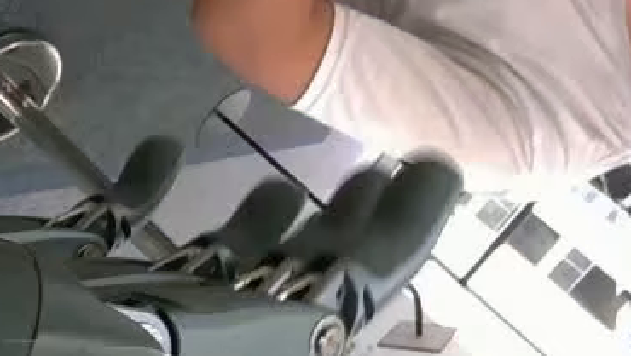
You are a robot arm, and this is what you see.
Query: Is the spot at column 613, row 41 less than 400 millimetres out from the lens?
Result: no
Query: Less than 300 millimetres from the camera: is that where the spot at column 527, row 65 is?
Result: no
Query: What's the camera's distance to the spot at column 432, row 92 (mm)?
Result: 561 millimetres from the camera.
